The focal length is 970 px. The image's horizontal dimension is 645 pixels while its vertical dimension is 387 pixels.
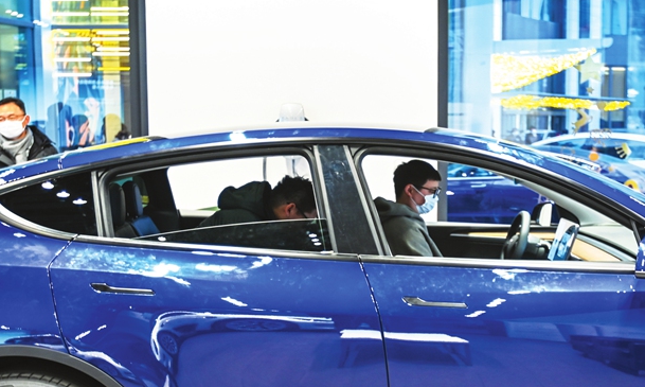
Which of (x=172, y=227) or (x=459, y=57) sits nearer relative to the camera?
(x=172, y=227)

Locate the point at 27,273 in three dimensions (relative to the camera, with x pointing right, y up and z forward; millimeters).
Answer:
(-902, -247, 3071)

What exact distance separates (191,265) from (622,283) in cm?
135

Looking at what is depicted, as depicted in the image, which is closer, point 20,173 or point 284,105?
point 20,173

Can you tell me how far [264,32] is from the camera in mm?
6149

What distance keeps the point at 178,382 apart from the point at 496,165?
1213 mm

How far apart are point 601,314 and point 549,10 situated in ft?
13.4

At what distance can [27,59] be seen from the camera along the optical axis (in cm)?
658

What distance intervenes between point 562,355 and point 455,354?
13.2 inches

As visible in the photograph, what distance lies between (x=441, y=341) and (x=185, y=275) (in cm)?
81

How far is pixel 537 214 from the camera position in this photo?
133 inches

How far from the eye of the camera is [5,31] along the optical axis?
658 centimetres

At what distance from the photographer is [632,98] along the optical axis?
260 inches

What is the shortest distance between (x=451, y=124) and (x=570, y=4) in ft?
3.85

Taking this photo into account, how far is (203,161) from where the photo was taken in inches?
127

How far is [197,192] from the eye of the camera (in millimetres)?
3212

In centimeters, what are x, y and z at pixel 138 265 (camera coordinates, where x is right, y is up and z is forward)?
(-57, -23, 306)

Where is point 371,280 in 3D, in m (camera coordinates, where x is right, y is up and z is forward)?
(0.15, -0.27, 2.99)

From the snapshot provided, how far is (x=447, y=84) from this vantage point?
636cm

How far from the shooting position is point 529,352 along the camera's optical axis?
2917 mm

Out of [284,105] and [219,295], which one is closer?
[219,295]
